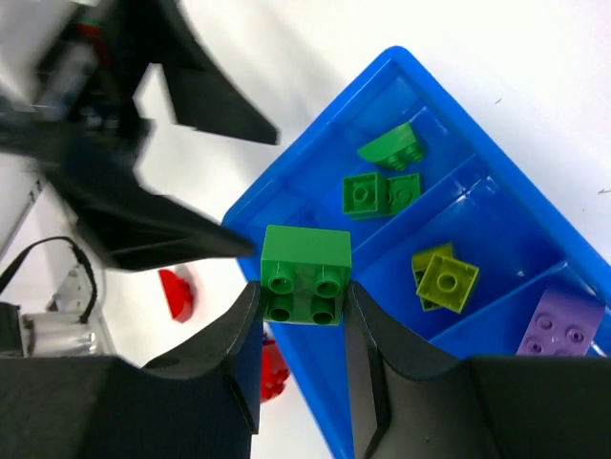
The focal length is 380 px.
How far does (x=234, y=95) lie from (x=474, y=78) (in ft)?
0.636

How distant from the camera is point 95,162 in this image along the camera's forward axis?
16.0 cm

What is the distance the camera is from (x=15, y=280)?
0.713m

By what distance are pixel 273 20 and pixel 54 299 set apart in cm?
54.5

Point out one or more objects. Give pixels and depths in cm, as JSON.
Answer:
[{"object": "green brick", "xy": [305, 273], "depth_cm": 13.1}]

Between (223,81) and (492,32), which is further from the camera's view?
(492,32)

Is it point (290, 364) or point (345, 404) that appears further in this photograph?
point (290, 364)

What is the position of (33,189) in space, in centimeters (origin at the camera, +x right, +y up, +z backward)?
(-54.4, 8.6, -72.5)

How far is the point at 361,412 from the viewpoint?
0.167ft

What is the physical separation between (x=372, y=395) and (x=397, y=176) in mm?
292

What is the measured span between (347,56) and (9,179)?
0.694 metres

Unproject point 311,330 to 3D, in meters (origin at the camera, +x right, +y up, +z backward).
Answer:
(-0.001, -0.078, -0.304)

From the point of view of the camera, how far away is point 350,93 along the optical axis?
26.6 centimetres

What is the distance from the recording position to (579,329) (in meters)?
0.213

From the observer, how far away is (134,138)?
241 millimetres

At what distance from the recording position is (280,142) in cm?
40.4

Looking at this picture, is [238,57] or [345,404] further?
[238,57]

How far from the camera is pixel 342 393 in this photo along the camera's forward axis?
6.1cm
